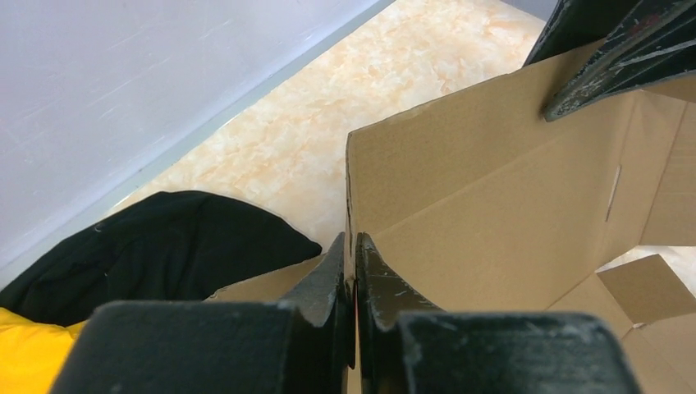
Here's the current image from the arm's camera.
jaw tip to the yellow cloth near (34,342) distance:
0.283 m.
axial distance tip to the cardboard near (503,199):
0.044 m.
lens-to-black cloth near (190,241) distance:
0.356 m.
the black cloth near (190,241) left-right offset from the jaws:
Left 0.165 m.
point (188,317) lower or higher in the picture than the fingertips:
Lower.
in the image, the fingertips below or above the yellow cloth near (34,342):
Above.
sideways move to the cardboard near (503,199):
Right 0.083 m.
